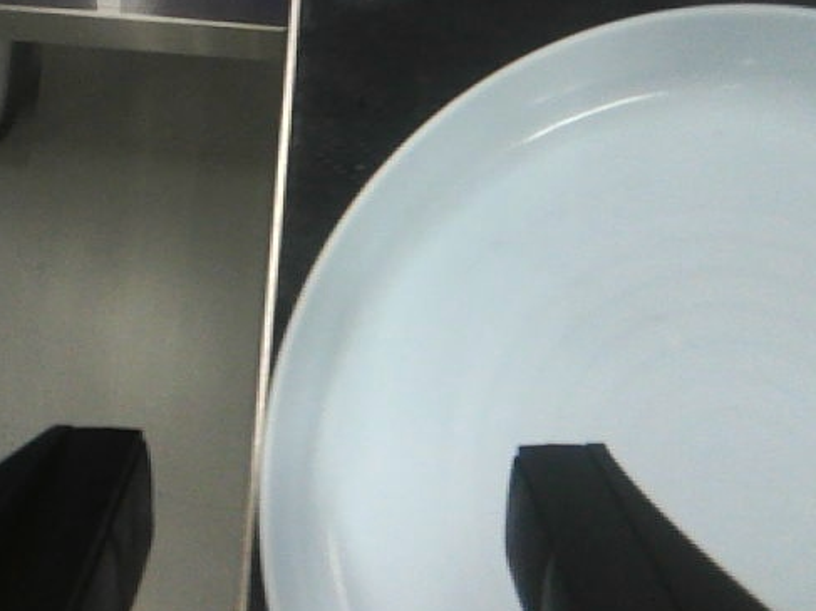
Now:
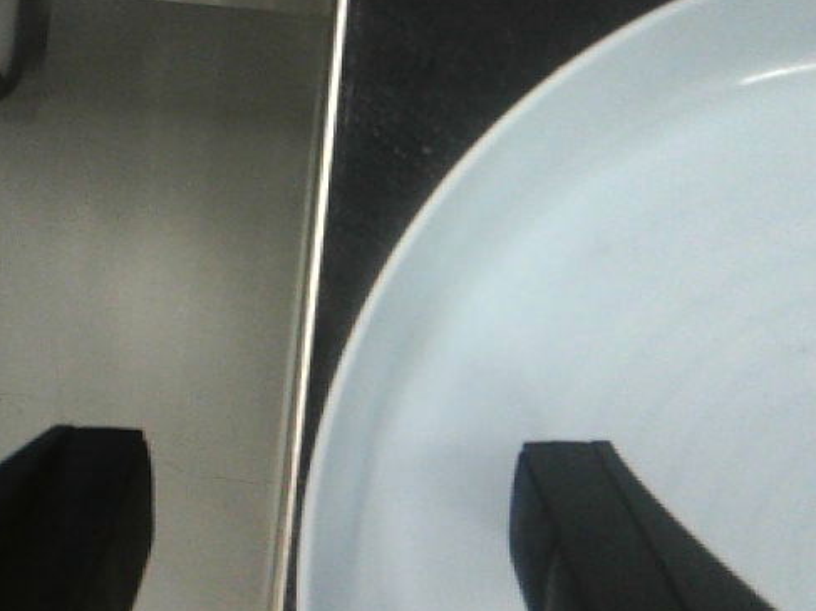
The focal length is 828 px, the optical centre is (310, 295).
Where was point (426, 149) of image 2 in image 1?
[359, 167]
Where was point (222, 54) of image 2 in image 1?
[206, 100]
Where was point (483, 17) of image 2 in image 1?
[401, 64]
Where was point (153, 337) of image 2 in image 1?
[141, 370]
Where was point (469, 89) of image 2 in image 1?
[391, 120]
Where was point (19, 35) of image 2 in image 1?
[12, 85]
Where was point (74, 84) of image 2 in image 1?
[65, 130]
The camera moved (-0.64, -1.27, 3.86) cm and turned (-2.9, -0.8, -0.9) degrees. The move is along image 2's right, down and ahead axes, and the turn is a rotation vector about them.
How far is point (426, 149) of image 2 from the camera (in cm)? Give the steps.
Same point in image 1: (359, 167)
Lens distortion: small
Corrected for the turn = (359, 167) rotated by (2.9, 0.8, 0.9) degrees = (373, 124)
Shift in x = 373 - 426 = -53 px
Pixels from centre = 373 - 310 = 63 px
Depth = (focal length · move right - pixels from centre · move ahead) / shift = (828 · (-0.64) - 63 · 3.86) / (-53) = (-529.92 - 243.18) / (-53) = -773.1 / (-53) = 14.6 cm
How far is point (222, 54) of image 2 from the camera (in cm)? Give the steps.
Same point in image 1: (206, 100)
Lens distortion: small
Corrected for the turn = (206, 100) rotated by (2.9, 0.8, 0.9) degrees = (220, 54)
Shift in x = 220 - 222 = -2 px, too small to triangulate
Estimated depth ≈ 103.9 cm
